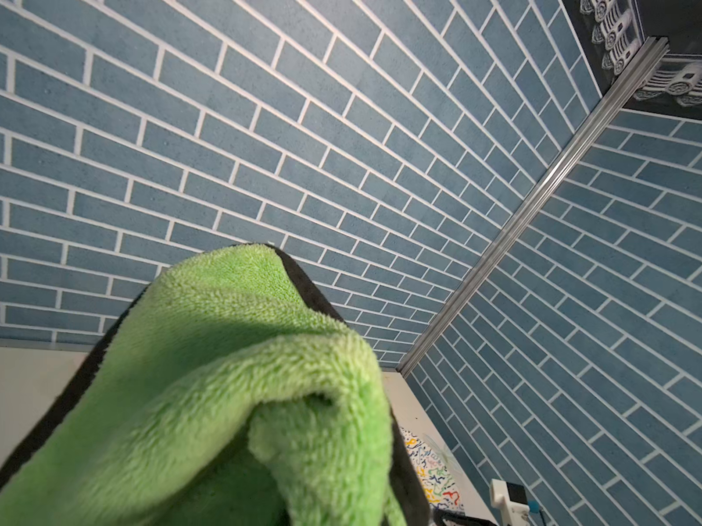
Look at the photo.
The spot at x=598, y=490 closer than the spot at x=1, y=158?
1. Yes 2. No
2.
The spot at x=453, y=410 closer than the spot at x=123, y=184?
1. Yes 2. No
2.
The spot at x=228, y=290 closer than the spot at x=226, y=239?
1. No 2. Yes
2.
What distance is the spot at x=656, y=14 from the camera at?
1. 66.2 cm 2. 41.3 cm 3. 25.8 cm
1.
What is the distance between the spot at x=1, y=158 and the spot at x=453, y=410, measured point to point?
1. 59.5 cm 2. 100.5 cm 3. 35.2 cm 4. 20.9 cm
2.
Give an estimate of the distance between the spot at x=598, y=490 and the spot at x=226, y=239.
1. 85.4 cm 2. 52.3 cm
1.
